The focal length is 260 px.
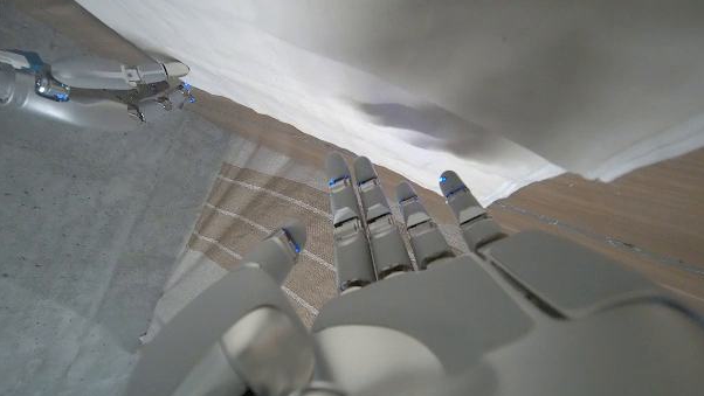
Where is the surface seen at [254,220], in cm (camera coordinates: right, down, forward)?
(-31.4, 6.6, 82.4)

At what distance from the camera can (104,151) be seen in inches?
28.86

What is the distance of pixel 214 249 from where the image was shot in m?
0.881

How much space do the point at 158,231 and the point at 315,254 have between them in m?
0.630

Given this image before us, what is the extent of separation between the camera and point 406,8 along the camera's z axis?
97 millimetres

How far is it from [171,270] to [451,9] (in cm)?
118.4

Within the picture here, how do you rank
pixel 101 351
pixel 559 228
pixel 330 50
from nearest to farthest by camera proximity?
pixel 330 50, pixel 559 228, pixel 101 351

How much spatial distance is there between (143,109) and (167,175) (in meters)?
0.638

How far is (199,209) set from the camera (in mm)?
989

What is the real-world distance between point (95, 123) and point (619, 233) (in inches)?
20.85

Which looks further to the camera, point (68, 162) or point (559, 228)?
point (68, 162)

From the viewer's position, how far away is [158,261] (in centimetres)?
92.8

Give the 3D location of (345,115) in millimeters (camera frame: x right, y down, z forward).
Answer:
(-6, -66, 228)

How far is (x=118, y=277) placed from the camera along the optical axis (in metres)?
0.843

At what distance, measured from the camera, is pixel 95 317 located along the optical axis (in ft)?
2.696

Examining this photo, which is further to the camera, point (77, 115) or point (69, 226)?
point (69, 226)

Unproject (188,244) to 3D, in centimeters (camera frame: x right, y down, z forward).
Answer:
(-61.8, 16.4, 96.4)

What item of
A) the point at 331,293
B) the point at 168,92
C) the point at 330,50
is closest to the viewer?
the point at 330,50

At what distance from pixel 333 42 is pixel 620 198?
0.186m

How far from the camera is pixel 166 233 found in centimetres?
92.3

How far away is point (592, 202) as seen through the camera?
18.0cm

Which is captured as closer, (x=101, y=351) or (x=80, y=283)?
(x=80, y=283)

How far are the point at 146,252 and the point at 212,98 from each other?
69.9cm
